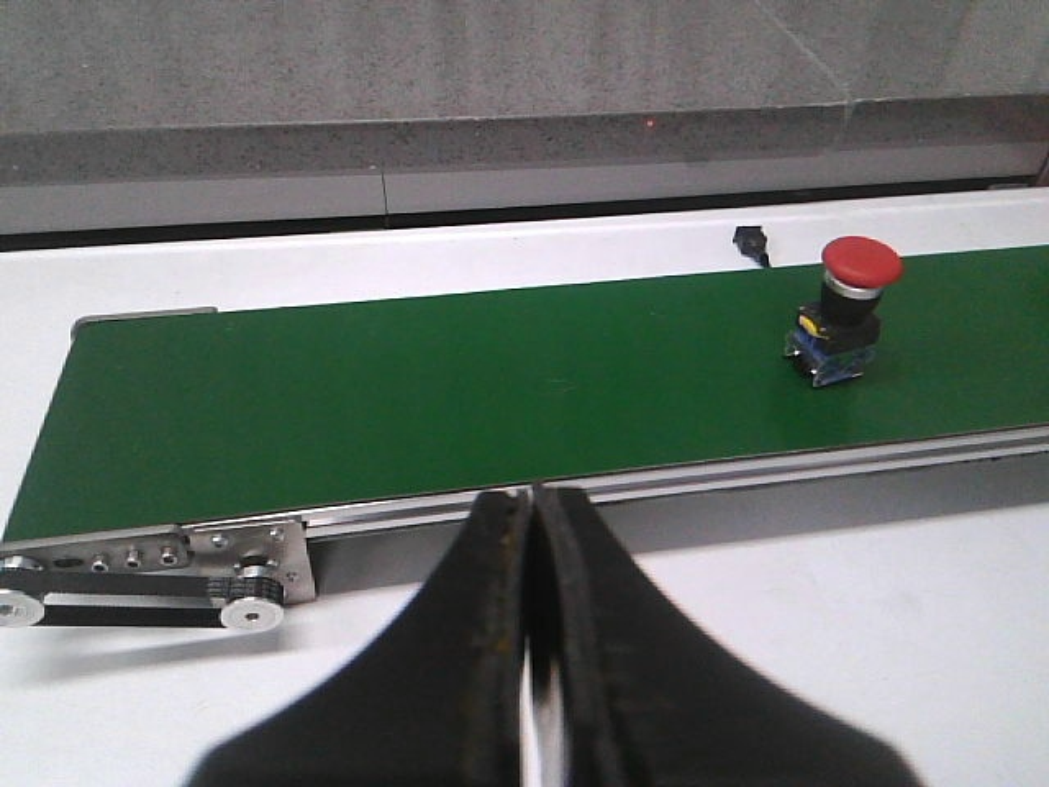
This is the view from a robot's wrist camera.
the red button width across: 36 millimeters
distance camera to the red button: 393 millimeters
